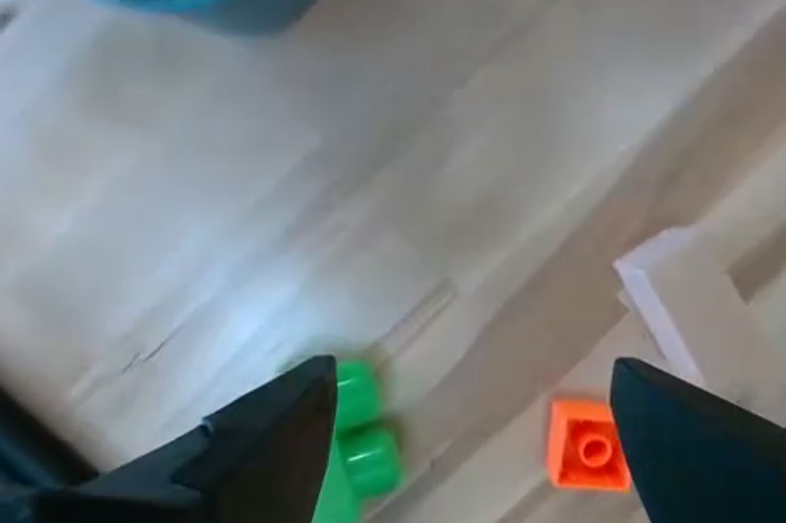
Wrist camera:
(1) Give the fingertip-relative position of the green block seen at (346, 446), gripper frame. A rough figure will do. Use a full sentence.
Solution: Reaching the green block seen at (346, 446) means the fingers travel 0.05 meters left, 0.08 meters down and 0.09 meters forward.
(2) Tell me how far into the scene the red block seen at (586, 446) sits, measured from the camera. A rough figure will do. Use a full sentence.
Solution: The camera sees the red block seen at (586, 446) at a depth of 0.23 meters.
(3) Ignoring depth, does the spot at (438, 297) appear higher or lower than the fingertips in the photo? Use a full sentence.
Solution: The spot at (438, 297) is higher in the photo.
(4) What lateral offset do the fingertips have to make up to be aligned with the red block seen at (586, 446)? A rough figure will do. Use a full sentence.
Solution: Seen from the wrist camera, the red block seen at (586, 446) is offset from the fingertips by 0.05 meters right.
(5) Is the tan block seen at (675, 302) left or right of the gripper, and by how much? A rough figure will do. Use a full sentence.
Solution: To line the gripper up with the tan block seen at (675, 302), it needs to move 0.09 meters right.
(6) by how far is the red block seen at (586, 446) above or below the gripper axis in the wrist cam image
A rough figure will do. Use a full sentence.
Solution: To bring the jaws onto the red block seen at (586, 446) vertically in the wrist view, the gripper should travel 0.09 meters down.
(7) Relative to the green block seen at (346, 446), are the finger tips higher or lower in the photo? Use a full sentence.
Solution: The finger tips are higher in the photo.
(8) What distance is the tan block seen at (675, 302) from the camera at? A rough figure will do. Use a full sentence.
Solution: The tan block seen at (675, 302) lies at roughly 0.23 meters from the camera.
